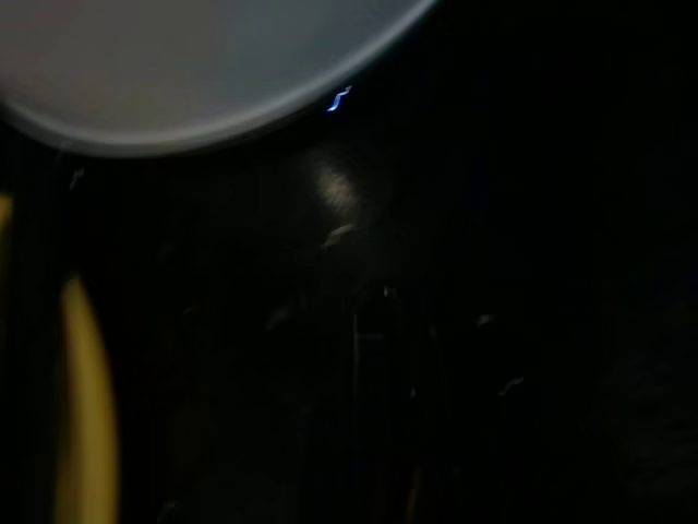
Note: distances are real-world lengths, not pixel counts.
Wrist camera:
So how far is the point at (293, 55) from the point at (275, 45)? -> It comes to 4 mm.
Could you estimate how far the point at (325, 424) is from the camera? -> The point at (325, 424) sits about 79 mm away.
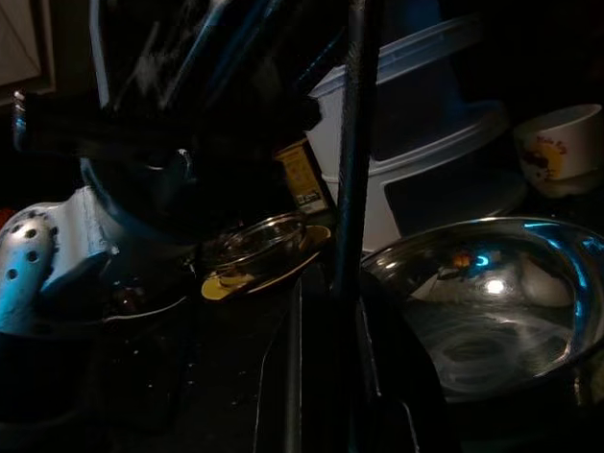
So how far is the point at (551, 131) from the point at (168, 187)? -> It comes to 425 mm.
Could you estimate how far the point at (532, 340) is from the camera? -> The point at (532, 340) sits about 204 mm away.
